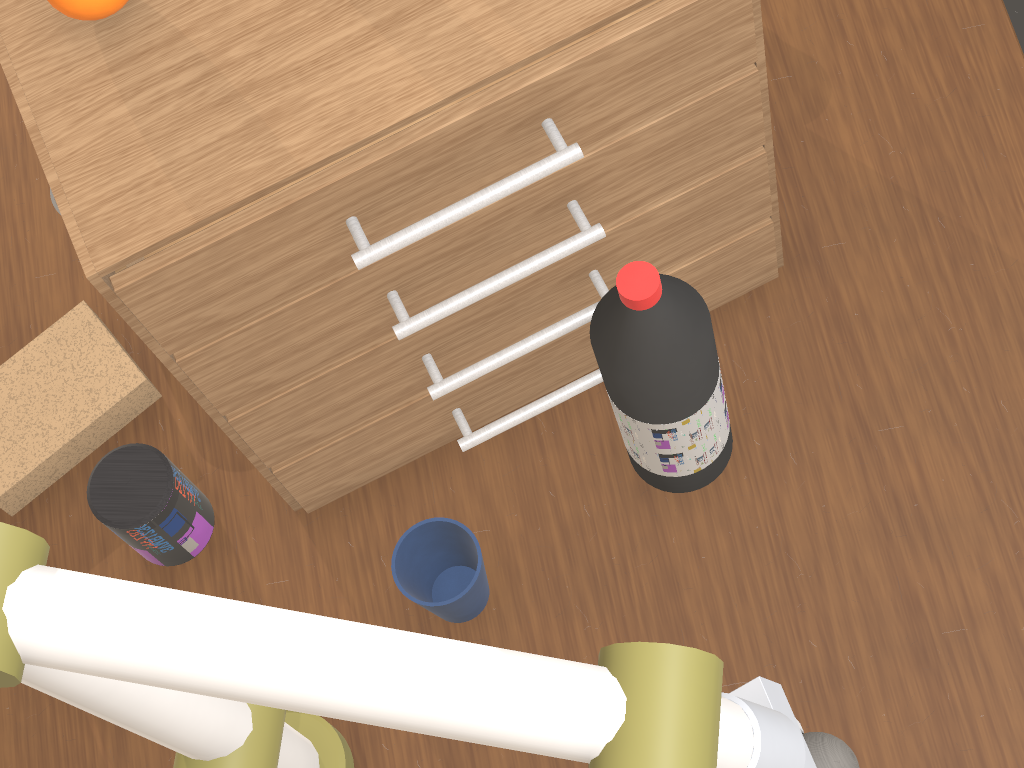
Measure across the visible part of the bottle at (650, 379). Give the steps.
Real span ≈ 8.5 cm
Opposite edges: (608, 394), (717, 358)
Apparent span = √((717 - 608)² + (394 - 358)²) = 115 px
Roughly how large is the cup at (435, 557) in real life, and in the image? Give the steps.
Real span ≈ 8.6 cm
Opposite edges: (426, 519), (450, 621)
Apparent span = √((450 - 426)² + (621 - 519)²) = 105 px
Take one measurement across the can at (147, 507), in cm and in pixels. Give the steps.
Real span ≈ 7.1 cm
Opposite edges: (119, 536), (182, 473)
Apparent span = √((182 - 119)² + (536 - 473)²) = 89 px
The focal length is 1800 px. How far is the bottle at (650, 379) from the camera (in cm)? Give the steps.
Distance = focal length · real span / apparent span = 1800 · 8.5 / 115 = 133.0 cm
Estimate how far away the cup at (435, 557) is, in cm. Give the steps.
Distance = focal length · real span / apparent span = 1800 · 8.6 / 105 = 147.4 cm
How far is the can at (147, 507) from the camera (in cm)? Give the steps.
Distance = focal length · real span / apparent span = 1800 · 7.1 / 89 = 143.6 cm
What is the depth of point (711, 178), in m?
1.341
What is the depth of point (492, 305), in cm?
135.9
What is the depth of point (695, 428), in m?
1.367
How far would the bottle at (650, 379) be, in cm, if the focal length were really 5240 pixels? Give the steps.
Distance = focal length · real span / apparent span = 5240 · 8.5 / 115 = 387.3 cm
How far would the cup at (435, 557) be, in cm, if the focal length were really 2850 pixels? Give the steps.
Distance = focal length · real span / apparent span = 2850 · 8.6 / 105 = 233.4 cm
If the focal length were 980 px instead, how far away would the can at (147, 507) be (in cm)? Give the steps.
Distance = focal length · real span / apparent span = 980 · 7.1 / 89 = 78.2 cm
